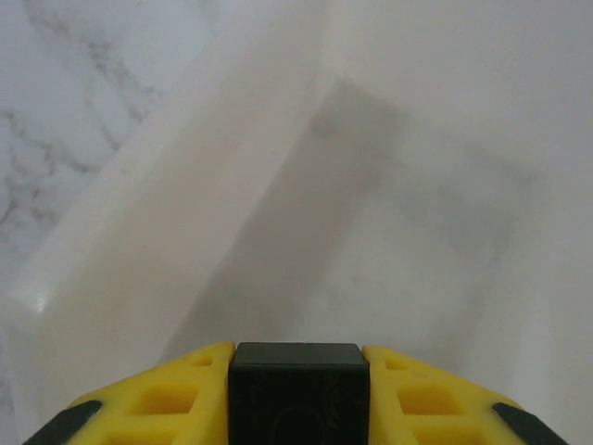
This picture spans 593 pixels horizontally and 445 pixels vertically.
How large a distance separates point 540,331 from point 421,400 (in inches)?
4.15

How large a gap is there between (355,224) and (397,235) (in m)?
0.018

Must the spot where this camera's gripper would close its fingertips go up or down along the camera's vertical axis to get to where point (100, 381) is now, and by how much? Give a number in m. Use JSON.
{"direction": "down", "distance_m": 0.019}

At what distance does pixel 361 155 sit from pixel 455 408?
110 mm

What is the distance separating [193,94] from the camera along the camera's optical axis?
16.2cm

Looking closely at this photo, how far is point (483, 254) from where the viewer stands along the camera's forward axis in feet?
0.483

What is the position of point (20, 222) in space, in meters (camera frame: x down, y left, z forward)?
(-0.001, 0.107, 0.141)

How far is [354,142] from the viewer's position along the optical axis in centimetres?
15.9

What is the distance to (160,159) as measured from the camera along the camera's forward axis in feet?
0.498

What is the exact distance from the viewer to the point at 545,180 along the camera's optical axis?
0.523 ft

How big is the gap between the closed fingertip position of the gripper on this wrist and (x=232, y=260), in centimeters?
5.9

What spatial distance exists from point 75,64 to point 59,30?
2.1 centimetres

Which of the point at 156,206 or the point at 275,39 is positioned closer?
the point at 156,206

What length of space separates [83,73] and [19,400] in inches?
5.23

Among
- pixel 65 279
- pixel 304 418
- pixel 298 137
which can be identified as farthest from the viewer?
pixel 298 137

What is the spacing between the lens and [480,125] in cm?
16.5

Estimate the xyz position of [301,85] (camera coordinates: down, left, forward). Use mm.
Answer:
(-64, -2, 166)

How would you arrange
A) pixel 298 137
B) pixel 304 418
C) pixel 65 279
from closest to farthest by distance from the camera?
pixel 304 418 → pixel 65 279 → pixel 298 137

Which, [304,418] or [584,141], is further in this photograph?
[584,141]

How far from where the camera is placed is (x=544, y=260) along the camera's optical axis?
0.149m

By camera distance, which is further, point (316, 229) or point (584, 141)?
point (584, 141)

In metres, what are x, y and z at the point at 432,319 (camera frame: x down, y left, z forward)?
(0.036, -0.052, 0.139)

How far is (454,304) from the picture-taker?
0.463 ft

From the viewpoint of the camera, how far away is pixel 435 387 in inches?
2.76

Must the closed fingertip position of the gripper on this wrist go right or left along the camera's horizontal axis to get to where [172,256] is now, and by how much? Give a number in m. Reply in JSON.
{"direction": "left", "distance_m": 0.048}

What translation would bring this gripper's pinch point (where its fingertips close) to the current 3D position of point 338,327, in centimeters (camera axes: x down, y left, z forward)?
(0.2, -1.5, 4.3)

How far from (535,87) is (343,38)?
95 mm
